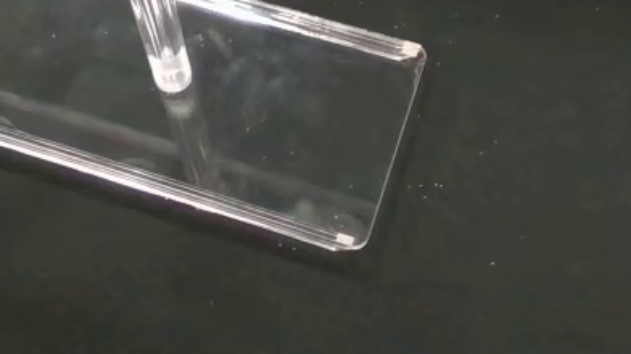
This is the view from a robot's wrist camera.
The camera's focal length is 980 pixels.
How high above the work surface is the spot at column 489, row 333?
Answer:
Approximately 0.0 in
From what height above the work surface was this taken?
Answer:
Approximately 14.5 in
